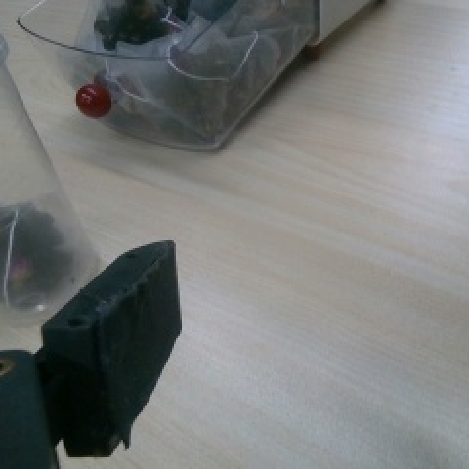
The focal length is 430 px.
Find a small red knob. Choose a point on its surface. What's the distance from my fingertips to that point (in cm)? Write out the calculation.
Where the fingertips would meet: at (329, 259), depth ≈ 11.2 cm
Small red knob: at (94, 102), depth ≈ 21.8 cm
Forward = object depth - fingertip depth = 21.8 - 11.2 = 10.6 cm
Right of the fingertips ≈ -11.3 cm
Down from the fingertips ≈ -7.5 cm
Straight-line distance = √(forward² + right² + down²) = √(10.6² + (-11.3)² + (-7.5)²) = 17.2 cm
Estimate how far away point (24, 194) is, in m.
0.142
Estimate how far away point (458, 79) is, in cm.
27.6
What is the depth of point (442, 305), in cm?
16.3
